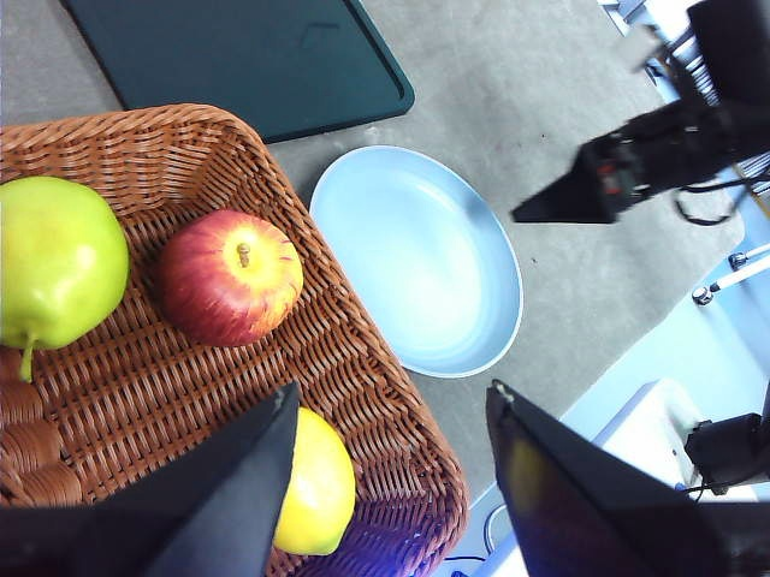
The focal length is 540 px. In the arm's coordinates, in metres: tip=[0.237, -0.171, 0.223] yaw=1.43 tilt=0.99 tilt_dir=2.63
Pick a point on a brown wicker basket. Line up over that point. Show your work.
Brown wicker basket: pixel (118, 402)
Spot straight below the gripper: (199, 519)
Gap right in the image: about -0.053 m
Gap up in the image: about 0.052 m
Image right, in the arm's axes = (cos(yaw), sin(yaw)) = (cos(1.43), sin(1.43)) = (0.140, 0.990)
Image up, in the arm's axes = (-sin(yaw), cos(yaw)) = (-0.990, 0.140)
Move = gap right * image right + gap up * image up = -0.053 * (0.140, 0.990) + 0.052 * (-0.990, 0.140) = (-0.059, -0.045) m
Target = tip + move = (0.237, -0.171) + (-0.059, -0.045) = (0.178, -0.216) m
Length of the move = sqrt((-0.059)^2 + (-0.045)^2) = 0.074 m
Already lined up (within 0.02 m)? 0.074 >= 0.02, so no
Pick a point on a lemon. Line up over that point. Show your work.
Lemon: pixel (319, 483)
Spot straight below the gripper: (199, 519)
Gap right in the image: about -0.019 m (measured parallel to the ground, though from here the point appears right of the landing spot)
Gap up in the image: about -0.022 m (measured parallel to the ground, though from here the point appears above the landing spot)
Image right, in the arm's axes = (cos(yaw), sin(yaw)) = (cos(1.43), sin(1.43)) = (0.140, 0.990)
Image up, in the arm's axes = (-sin(yaw), cos(yaw)) = (-0.990, 0.140)
Move = gap right * image right + gap up * image up = -0.019 * (0.140, 0.990) + (-0.022) * (-0.990, 0.140) = (0.019, -0.022) m
Target = tip + move = (0.237, -0.171) + (0.019, -0.022) = (0.256, -0.193) m
Length of the move = sqrt(0.019^2 + (-0.022)^2) = 0.029 m
Already lined up (within 0.02 m)? 0.029 >= 0.02, so no
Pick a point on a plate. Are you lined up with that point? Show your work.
Plate: pixel (424, 251)
Spot straight below the gripper: (199, 519)
Gap right in the image: about 0.148 m
Gap up in the image: about 0.222 m
Image right, in the arm's axes = (cos(yaw), sin(yaw)) = (cos(1.43), sin(1.43)) = (0.140, 0.990)
Image up, in the arm's axes = (-sin(yaw), cos(yaw)) = (-0.990, 0.140)
Move = gap right * image right + gap up * image up = 0.148 * (0.140, 0.990) + 0.222 * (-0.990, 0.140) = (-0.199, 0.178) m
Target = tip + move = (0.237, -0.171) + (-0.199, 0.178) = (0.038, 0.007) m
Length of the move = sqrt((-0.199)^2 + 0.178^2) = 0.267 m
Lined up (within 0.02 m)? 0.267 >= 0.02, so no
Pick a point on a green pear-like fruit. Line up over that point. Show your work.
Green pear-like fruit: pixel (63, 241)
Spot straight below the gripper: (199, 519)
Gap right in the image: about -0.092 m
Gap up in the image: about 0.095 m
Image right, in the arm's axes = (cos(yaw), sin(yaw)) = (cos(1.43), sin(1.43)) = (0.140, 0.990)
Image up, in the arm's axes = (-sin(yaw), cos(yaw)) = (-0.990, 0.140)
Move = gap right * image right + gap up * image up = -0.092 * (0.140, 0.990) + 0.095 * (-0.990, 0.140) = (-0.107, -0.078) m
Target = tip + move = (0.237, -0.171) + (-0.107, -0.078) = (0.130, -0.249) m
Length of the move = sqrt((-0.107)^2 + (-0.078)^2) = 0.132 m
Already lined up (within 0.02 m)? 0.132 >= 0.02, so no
